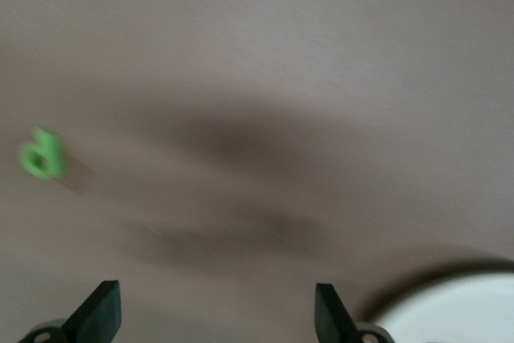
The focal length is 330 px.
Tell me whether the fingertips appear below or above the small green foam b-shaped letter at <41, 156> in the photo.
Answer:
below
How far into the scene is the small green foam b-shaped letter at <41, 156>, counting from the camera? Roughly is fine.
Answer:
0.24 m
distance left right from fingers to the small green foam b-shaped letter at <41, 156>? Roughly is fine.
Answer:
left: 0.13 m
